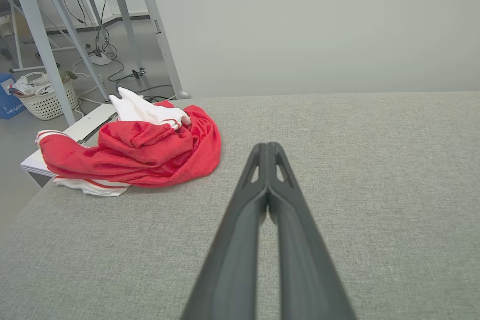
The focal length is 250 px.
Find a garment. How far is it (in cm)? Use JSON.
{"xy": [147, 155], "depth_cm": 26.1}
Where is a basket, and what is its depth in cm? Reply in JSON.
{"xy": [42, 105], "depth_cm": 114.2}
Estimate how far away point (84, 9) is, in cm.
235.3
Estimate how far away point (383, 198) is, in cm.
25.2
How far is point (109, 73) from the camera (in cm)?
161.6
